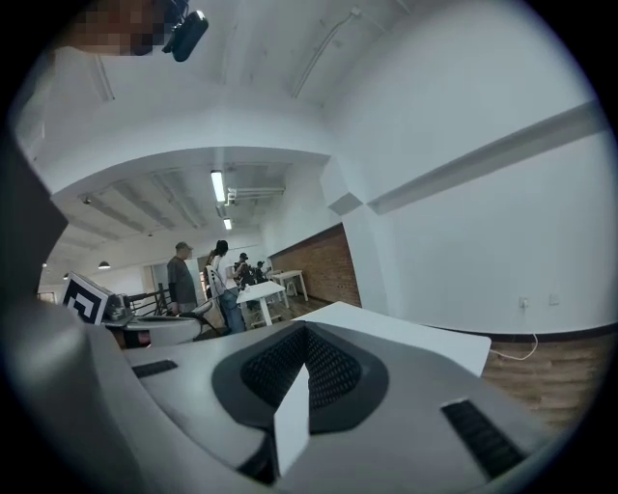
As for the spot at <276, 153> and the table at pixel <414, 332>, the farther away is the spot at <276, 153>.
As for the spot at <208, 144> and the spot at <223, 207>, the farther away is the spot at <223, 207>.
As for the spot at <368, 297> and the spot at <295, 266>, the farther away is the spot at <295, 266>.
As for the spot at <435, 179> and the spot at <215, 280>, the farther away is the spot at <215, 280>.
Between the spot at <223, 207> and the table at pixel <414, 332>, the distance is 3.9 m.
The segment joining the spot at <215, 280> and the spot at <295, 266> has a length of 2.1 m.
